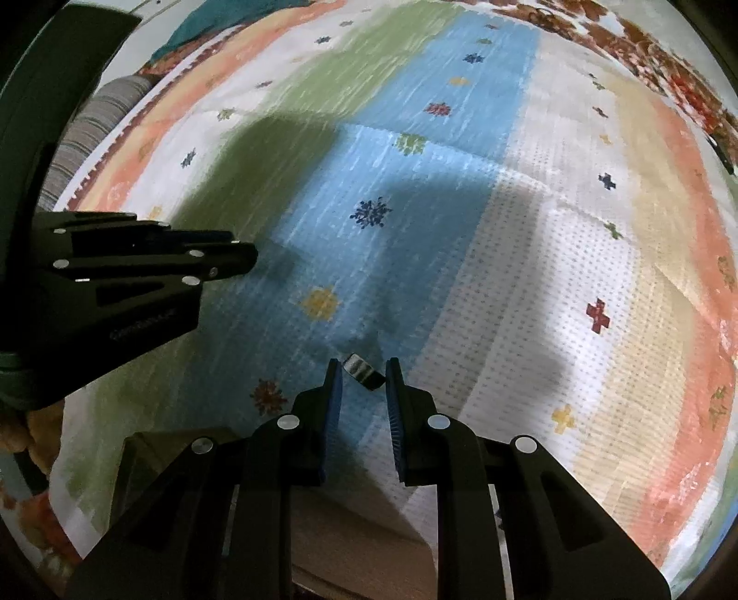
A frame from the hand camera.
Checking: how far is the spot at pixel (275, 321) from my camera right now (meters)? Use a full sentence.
Looking through the camera, the spot at pixel (275, 321) is about 0.147 meters away.

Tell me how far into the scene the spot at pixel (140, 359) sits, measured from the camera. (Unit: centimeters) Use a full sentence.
The spot at pixel (140, 359) sits 14.7 centimeters from the camera.

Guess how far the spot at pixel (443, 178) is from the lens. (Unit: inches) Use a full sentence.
From where the picture was taken, the spot at pixel (443, 178) is about 6.1 inches away.

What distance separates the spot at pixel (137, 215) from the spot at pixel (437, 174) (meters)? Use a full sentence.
The direct distance between the spot at pixel (137, 215) and the spot at pixel (437, 174) works out to 0.264 meters.

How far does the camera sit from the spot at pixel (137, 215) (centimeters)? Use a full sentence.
Looking through the camera, the spot at pixel (137, 215) is about 19.4 centimeters away.

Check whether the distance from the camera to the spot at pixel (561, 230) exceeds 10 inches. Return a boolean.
false

